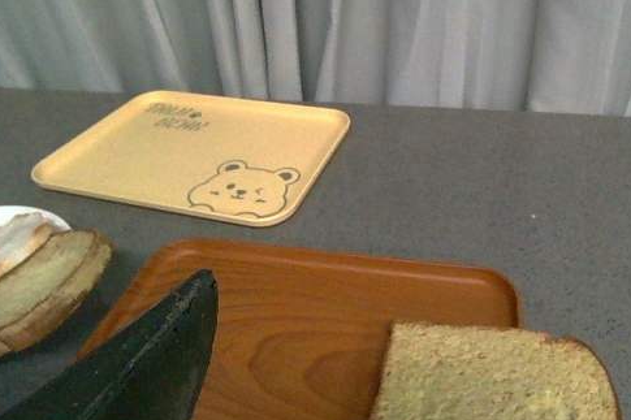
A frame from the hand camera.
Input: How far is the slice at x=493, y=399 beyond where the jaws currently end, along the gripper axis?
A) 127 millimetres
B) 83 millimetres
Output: A
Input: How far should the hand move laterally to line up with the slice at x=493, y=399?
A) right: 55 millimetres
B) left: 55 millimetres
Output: A
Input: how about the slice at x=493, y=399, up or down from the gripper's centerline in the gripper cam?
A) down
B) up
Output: A
